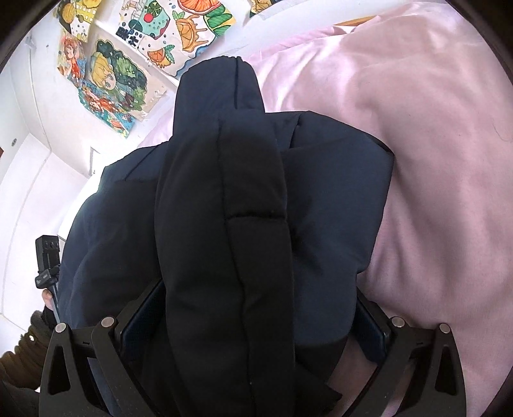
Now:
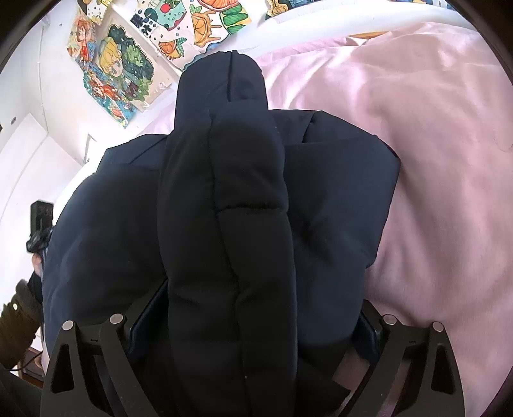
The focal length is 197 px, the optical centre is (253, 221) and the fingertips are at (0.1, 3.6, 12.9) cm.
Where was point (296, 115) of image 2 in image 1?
[281, 119]
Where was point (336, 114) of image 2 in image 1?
[324, 112]
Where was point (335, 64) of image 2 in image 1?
[323, 57]
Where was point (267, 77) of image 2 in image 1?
[258, 78]
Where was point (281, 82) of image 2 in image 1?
[271, 82]
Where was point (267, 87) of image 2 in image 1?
[260, 89]
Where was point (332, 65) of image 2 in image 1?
[319, 59]
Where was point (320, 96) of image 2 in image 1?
[309, 93]
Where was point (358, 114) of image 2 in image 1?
[347, 109]
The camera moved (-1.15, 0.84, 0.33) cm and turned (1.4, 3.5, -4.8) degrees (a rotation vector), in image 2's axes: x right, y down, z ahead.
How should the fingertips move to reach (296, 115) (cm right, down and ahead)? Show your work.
In image 1: (281, 119)
Lens distortion: too large to triangulate
Depth by eye ~ 11.3 cm
Right of the camera ~ 2.8 cm
Down from the camera ~ -6.9 cm
Offset = (right, down, depth) - fingertips = (2.8, -6.9, 11.3) - (0.1, 3.6, 12.9) = (2.7, -10.5, -1.6) cm
Would closing now pinch that exact spot? no
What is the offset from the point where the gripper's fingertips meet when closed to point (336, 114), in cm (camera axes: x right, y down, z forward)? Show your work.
In image 1: (324, 112)
Lens distortion: too large to triangulate
Depth by eye ~ 13.2 cm
Right of the camera ~ 6.7 cm
Down from the camera ~ -8.7 cm
Offset = (right, down, depth) - fingertips = (6.7, -8.7, 13.2) - (0.1, 3.6, 12.9) = (6.6, -12.3, 0.3) cm
Would closing now pinch that exact spot? no
